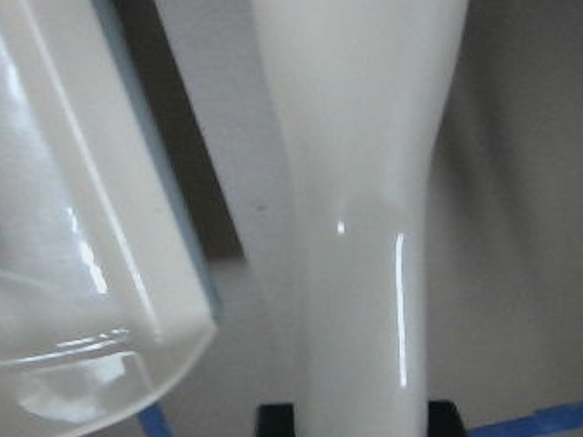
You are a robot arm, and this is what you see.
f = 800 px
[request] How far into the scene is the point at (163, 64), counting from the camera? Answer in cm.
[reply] About 25.0 centimetres.
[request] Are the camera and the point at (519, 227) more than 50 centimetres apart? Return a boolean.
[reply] False
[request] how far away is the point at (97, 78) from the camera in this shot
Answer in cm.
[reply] The depth is 24.3 centimetres.
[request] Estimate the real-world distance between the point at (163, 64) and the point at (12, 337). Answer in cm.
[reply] roughly 11.3 centimetres
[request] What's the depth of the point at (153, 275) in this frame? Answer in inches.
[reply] It's roughly 10.5 inches from the lens.
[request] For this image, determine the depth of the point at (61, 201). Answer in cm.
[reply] Looks like 26.5 centimetres.
